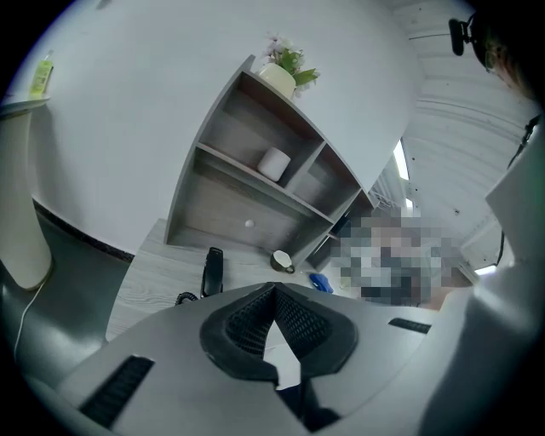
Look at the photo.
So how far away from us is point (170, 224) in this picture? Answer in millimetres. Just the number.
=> 338
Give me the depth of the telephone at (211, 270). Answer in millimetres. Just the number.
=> 333
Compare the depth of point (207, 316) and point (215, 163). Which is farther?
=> point (215, 163)
